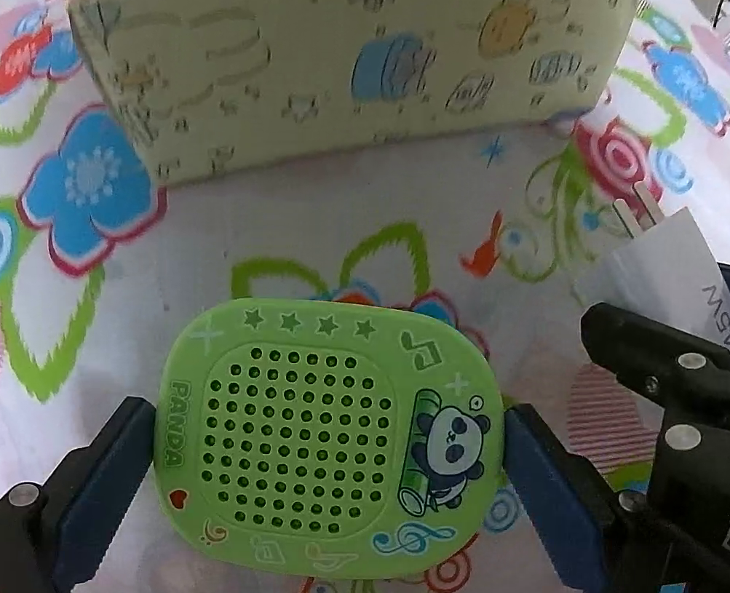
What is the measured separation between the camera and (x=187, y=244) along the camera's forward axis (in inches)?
6.56

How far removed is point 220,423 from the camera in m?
0.10

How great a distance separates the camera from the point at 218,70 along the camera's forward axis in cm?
12.0

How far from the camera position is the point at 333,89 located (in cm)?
14.1

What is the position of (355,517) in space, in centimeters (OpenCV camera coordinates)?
(-0.1, 5.5, 10.2)

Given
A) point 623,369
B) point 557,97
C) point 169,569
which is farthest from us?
point 557,97

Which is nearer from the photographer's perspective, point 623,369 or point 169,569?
point 623,369

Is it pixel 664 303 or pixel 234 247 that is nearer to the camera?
pixel 664 303

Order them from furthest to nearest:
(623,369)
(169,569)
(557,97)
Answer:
1. (557,97)
2. (169,569)
3. (623,369)

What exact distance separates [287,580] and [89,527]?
0.285ft

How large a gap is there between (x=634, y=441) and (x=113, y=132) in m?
0.27

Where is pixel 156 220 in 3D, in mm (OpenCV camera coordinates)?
(-86, -31, 169)

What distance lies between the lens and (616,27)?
0.13 meters

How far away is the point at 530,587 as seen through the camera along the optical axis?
0.13 meters

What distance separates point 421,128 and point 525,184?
0.174 feet

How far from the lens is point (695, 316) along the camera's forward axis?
0.10 m

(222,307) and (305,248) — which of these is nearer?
(222,307)

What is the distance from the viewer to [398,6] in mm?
111

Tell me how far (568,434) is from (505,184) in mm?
107

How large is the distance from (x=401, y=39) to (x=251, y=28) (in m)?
0.05

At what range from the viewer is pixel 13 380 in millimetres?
143

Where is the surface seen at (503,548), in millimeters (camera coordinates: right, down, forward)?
(52, 92, 139)

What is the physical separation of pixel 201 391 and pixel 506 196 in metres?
0.14
